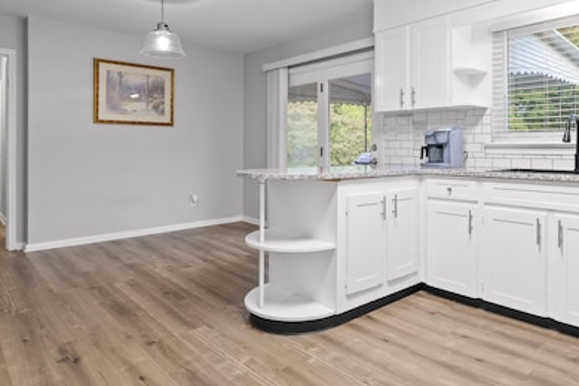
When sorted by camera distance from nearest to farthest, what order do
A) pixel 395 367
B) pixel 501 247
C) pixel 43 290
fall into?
pixel 395 367 → pixel 501 247 → pixel 43 290

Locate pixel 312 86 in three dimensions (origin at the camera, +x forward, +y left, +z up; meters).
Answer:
(5.26, -0.31, 1.33)

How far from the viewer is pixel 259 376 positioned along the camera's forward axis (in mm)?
2174

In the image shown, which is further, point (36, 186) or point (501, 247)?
point (36, 186)

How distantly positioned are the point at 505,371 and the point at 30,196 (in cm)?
485

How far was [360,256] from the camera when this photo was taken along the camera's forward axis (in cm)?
276

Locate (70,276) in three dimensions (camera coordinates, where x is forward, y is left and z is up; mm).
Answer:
(4037, 1831, -698)

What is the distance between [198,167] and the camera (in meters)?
6.13

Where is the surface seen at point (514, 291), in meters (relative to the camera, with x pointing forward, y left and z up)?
(2.56, -1.42, -0.62)

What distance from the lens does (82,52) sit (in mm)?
5167

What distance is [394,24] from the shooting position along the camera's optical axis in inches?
141

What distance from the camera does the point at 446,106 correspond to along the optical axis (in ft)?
10.5

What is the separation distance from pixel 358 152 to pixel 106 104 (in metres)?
3.05

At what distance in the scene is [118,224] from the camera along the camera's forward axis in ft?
18.2

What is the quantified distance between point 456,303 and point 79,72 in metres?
4.72

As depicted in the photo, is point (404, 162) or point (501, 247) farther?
point (404, 162)

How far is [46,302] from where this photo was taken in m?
3.40

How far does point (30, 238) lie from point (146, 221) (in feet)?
3.91

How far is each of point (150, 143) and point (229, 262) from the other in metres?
2.26

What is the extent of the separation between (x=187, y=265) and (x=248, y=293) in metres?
1.24

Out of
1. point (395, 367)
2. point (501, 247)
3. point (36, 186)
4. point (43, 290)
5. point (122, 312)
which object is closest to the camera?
point (395, 367)

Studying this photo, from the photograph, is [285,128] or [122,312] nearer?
[122,312]

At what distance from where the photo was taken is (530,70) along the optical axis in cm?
302
